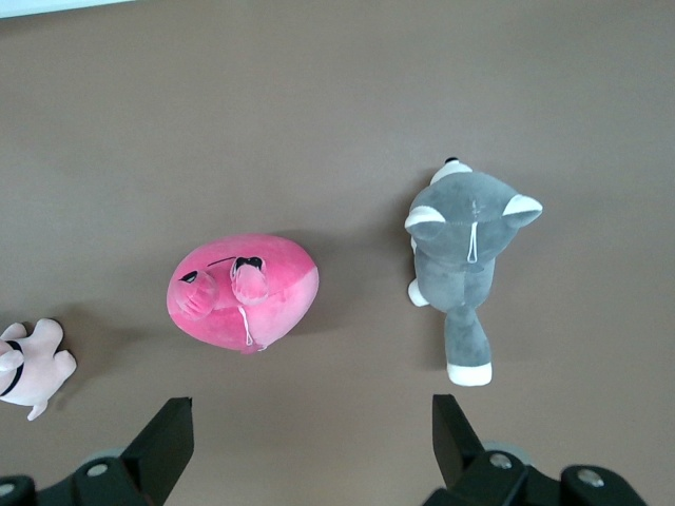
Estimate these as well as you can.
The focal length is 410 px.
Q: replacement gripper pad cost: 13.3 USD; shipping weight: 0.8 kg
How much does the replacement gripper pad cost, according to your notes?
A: 13.3 USD
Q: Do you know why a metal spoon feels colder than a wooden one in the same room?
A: Metal conducts heat away from the hand faster than wood does, so it feels colder even at the same temperature.
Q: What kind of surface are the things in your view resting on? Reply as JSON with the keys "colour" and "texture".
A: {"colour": "greyish brown", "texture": "smooth and plain"}
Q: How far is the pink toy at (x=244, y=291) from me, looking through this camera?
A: 15.9 in
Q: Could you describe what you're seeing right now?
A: I see a round bright pink plush, a grey and white plush animal and a partly visible pale plush on a plain surface, with two dark gripper fingers at the bottom edge.
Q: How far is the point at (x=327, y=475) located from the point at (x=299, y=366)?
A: 7.3 in
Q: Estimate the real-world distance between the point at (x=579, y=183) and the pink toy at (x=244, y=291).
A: 18.7 in
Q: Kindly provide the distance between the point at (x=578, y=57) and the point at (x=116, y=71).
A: 25.0 in
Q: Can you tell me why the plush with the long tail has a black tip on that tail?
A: The tip of its tail is actually white, not black.
